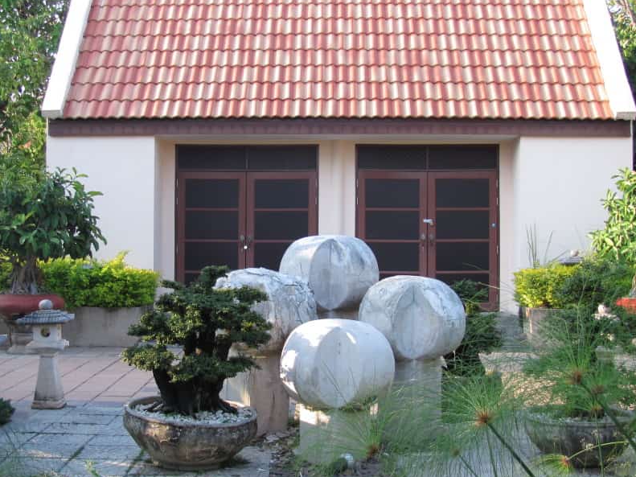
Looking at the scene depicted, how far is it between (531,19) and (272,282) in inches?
370

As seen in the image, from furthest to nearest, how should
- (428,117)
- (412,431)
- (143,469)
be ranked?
1. (428,117)
2. (143,469)
3. (412,431)

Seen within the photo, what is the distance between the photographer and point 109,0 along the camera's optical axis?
14729 mm

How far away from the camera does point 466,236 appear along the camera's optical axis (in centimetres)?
1341

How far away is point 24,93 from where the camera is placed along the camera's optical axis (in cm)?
1655

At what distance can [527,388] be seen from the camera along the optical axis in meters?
3.82

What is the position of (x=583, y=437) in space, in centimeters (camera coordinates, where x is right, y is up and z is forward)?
(168, -127, 539)

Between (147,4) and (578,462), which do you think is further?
(147,4)

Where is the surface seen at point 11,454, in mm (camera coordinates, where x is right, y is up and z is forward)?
(-1770, -1249, 4820)

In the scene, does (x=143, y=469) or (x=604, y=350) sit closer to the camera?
(x=604, y=350)

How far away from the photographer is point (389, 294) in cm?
669

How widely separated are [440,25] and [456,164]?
256 centimetres

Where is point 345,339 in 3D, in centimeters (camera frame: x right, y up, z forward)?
(19, -69, 579)

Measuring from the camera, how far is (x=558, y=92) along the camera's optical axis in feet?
42.2

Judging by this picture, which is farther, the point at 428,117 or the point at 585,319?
the point at 428,117

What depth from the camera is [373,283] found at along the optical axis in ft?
24.5

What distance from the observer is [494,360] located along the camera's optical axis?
13.5 feet

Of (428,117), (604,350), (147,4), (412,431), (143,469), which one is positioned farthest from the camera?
(147,4)

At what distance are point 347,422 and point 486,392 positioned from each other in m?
0.81

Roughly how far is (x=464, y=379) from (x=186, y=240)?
9.99 m

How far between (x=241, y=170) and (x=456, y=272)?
147 inches

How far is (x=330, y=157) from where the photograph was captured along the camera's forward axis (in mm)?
13399

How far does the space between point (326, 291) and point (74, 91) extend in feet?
23.9
